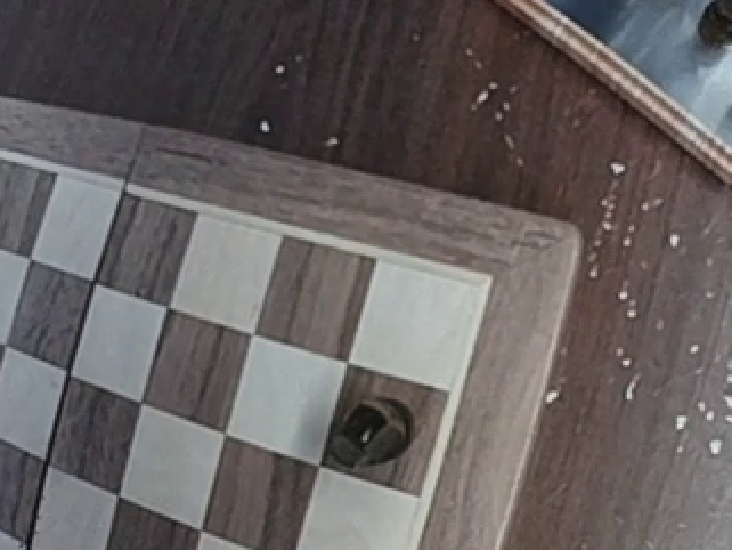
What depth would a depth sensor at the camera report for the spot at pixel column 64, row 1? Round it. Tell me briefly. About 29 cm from the camera.
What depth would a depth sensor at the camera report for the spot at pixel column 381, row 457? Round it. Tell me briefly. About 21 cm from the camera.
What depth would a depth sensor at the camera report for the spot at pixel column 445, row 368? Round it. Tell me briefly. About 21 cm from the camera.
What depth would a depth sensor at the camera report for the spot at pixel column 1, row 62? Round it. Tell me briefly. About 30 cm from the camera.
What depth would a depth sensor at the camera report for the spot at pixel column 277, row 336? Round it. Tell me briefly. About 22 cm from the camera.
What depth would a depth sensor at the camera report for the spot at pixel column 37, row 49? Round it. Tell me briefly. About 29 cm from the camera.
